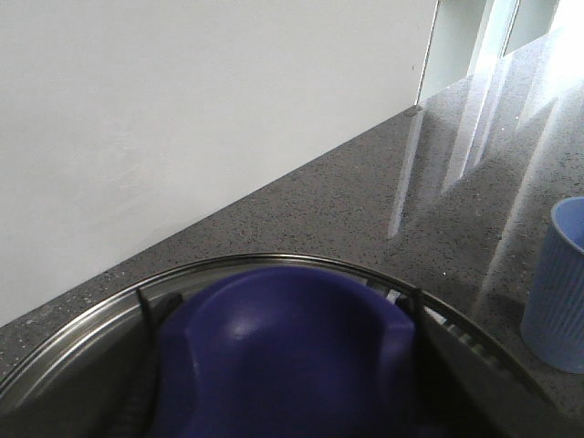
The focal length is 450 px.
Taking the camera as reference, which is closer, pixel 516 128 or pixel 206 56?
pixel 206 56

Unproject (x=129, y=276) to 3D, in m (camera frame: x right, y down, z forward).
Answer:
(-0.138, 0.063, 0.381)

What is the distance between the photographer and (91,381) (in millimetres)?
79

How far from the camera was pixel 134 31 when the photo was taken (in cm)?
31.3

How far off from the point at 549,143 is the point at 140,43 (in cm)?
55.8

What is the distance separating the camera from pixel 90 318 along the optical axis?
22.2 cm

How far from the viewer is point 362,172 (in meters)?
0.542

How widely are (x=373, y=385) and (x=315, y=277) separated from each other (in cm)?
2.7

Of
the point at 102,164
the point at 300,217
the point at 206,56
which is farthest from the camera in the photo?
the point at 300,217

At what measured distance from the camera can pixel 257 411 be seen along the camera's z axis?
91 millimetres

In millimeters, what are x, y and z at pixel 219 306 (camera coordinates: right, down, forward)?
(-16, 24, 101)

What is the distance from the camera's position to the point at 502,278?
404 mm

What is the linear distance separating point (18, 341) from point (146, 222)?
12.8 centimetres

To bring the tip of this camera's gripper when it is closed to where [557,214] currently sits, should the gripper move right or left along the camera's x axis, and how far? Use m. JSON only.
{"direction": "right", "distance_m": 0.177}

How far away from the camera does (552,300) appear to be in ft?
0.981

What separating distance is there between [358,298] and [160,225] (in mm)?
338

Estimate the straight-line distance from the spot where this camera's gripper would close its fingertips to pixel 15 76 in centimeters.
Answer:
25.0

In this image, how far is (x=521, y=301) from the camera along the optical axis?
38.1cm

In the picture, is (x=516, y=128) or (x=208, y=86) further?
(x=516, y=128)

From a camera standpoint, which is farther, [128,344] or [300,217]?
[300,217]

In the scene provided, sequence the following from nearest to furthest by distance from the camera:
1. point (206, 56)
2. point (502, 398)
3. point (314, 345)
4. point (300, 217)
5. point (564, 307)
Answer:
point (502, 398)
point (314, 345)
point (564, 307)
point (206, 56)
point (300, 217)

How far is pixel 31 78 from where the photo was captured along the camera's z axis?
0.278 metres

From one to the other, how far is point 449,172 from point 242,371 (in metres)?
0.507

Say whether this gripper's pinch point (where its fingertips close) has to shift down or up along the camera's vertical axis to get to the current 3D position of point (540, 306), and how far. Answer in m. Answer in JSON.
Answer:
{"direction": "down", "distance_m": 0.040}

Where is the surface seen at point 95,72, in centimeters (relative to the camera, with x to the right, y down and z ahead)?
(-13.2, -8.6, 30.4)

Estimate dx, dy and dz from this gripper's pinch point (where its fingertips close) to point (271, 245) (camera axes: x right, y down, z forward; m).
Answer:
(-0.019, 0.010, 0.308)

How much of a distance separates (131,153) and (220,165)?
3.91 inches
